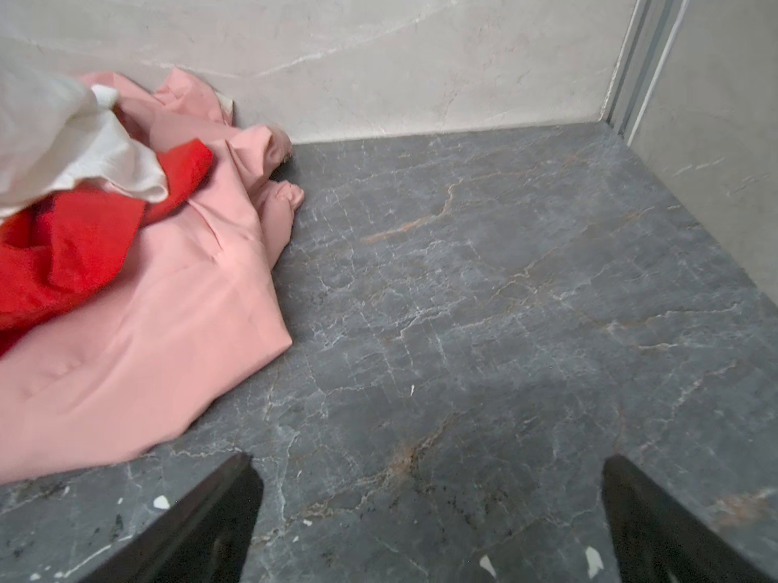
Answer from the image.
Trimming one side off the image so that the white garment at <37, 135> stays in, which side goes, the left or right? right
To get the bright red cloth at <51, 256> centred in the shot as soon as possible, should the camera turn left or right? left
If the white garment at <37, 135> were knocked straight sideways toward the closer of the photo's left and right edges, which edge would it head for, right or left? left
